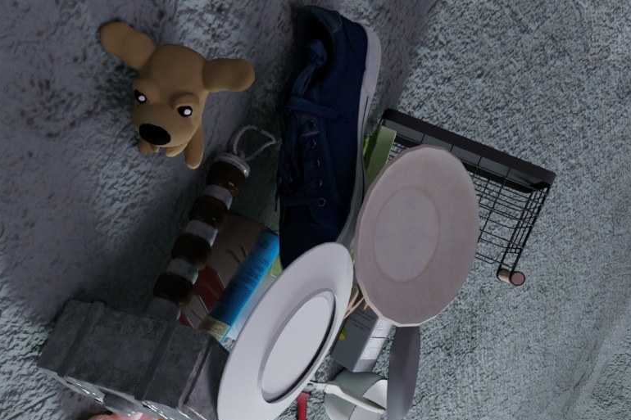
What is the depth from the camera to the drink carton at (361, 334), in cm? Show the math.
Edges: (372, 310), (342, 367)
True size parallel to the image plane ≈ 9.9 cm
Apparent size = √((372 − 342)² + (367 − 310)²) = 64 px
Focal length ≈ 750 px
Depth = focal length × true size / apparent size = 750 × 9.9 / 64 = 116.0 cm
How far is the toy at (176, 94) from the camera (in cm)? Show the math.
Edges: (98, 31), (254, 80)
True size parallel to the image plane ≈ 14.5 cm
Apparent size = √((254 − 98)² + (80 − 31)²) = 164 px
Depth = focal length × true size / apparent size = 750 × 14.5 / 164 = 66.3 cm
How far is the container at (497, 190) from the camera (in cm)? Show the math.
Edges: (378, 124), (550, 190)
True size parallel to the image plane ≈ 22.5 cm
Apparent size = √((550 − 378)² + (190 − 124)²) = 184 px
Depth = focal length × true size / apparent size = 750 × 22.5 / 184 = 91.7 cm
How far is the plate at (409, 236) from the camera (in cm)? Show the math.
Edges: (435, 146), (396, 326)
True size parallel to the image plane ≈ 19.3 cm
Apparent size = √((435 − 396)² + (326 − 146)²) = 184 px
Depth = focal length × true size / apparent size = 750 × 19.3 / 184 = 78.7 cm
